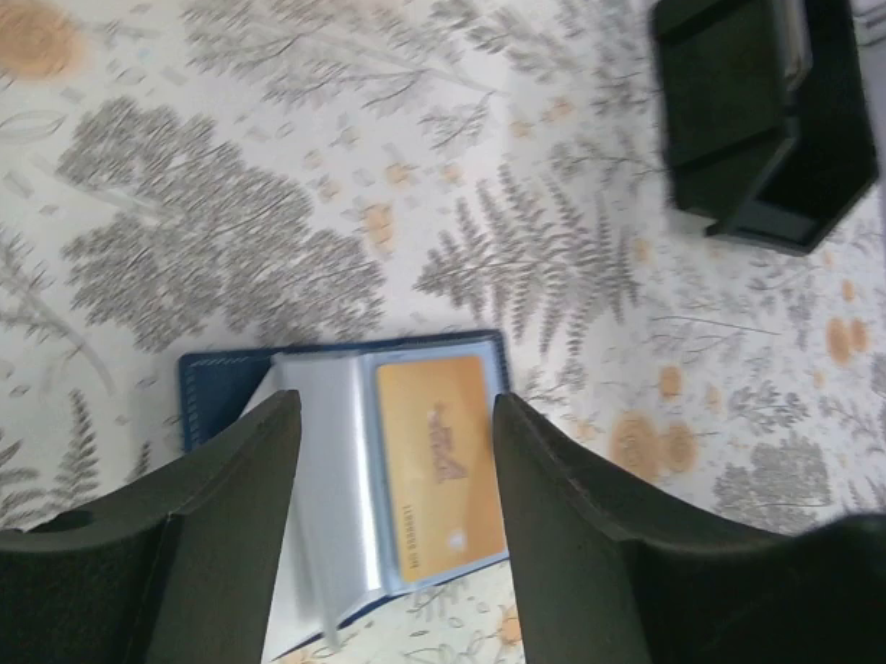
The fingertips would come level with the yellow-orange credit card at (432,390) after a forward move of 6.5 centimeters.
With the gripper as reference, the yellow-orange credit card at (432,390) sits to the right.
